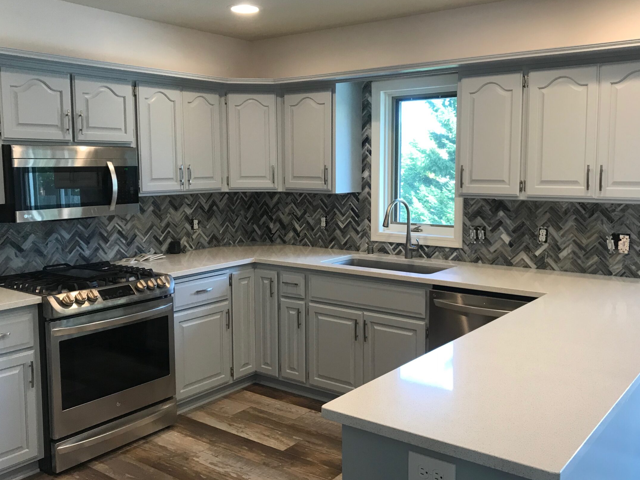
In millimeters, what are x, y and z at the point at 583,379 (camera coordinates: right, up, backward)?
(784, -414, -1787)

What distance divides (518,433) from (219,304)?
9.26 ft

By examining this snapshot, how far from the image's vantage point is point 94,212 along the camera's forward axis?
355 centimetres

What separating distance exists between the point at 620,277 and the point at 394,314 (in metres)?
1.29

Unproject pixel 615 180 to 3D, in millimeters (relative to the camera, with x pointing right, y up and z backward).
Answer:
(1531, 307, -3104)

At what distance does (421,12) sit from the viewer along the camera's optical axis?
377 cm

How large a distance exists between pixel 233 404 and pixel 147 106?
2019 millimetres

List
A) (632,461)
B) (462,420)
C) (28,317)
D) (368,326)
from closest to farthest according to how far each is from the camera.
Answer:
(462,420) < (632,461) < (28,317) < (368,326)

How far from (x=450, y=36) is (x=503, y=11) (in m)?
0.34

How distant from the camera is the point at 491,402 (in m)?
1.62

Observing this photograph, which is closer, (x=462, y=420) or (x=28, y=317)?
(x=462, y=420)

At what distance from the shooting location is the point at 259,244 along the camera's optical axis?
4990 millimetres

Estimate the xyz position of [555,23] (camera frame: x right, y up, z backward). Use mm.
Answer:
(1305, 1202, -3312)

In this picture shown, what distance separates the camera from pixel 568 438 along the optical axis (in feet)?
4.60

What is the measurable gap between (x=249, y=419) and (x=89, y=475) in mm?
987

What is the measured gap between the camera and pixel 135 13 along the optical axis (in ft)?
12.7

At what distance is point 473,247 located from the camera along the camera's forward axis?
154 inches

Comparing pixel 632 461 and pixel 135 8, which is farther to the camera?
pixel 135 8

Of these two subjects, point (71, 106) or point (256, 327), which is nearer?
point (71, 106)

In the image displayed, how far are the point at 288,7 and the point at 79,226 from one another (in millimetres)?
1893

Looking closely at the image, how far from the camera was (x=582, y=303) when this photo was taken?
9.07ft

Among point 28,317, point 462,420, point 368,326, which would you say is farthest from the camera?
point 368,326

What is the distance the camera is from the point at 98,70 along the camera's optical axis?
140 inches
